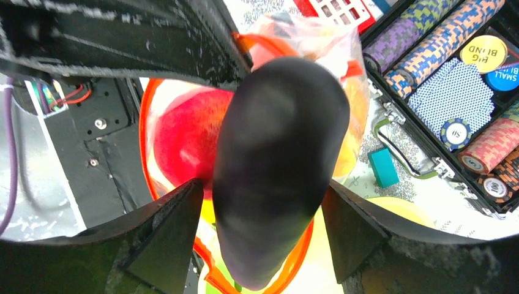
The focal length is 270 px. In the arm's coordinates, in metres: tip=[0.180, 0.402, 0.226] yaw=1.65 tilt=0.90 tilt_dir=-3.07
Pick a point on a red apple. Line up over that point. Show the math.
Red apple: at (188, 125)
Where the gripper would land: (260, 182)
Error right in the image ≈ -0.037 m
Error up in the image ≈ 0.030 m
Image right, in the arm's axes = (cos(yaw), sin(yaw)) = (cos(1.65), sin(1.65)) = (-0.079, 0.997)
Image up, in the arm's axes = (-sin(yaw), cos(yaw)) = (-0.997, -0.079)
Move = error right × image right + error up × image up = -0.037 × (-0.079, 0.997) + 0.030 × (-0.997, -0.079) = (-0.027, -0.039) m
New position = tip + move = (0.180, 0.402) + (-0.027, -0.039) = (0.153, 0.363) m
Length of the move = √((-0.027)² + (-0.039)²) = 0.047 m
Lined up to begin with (within 0.02 m)? 0.047 ≥ 0.02, so no
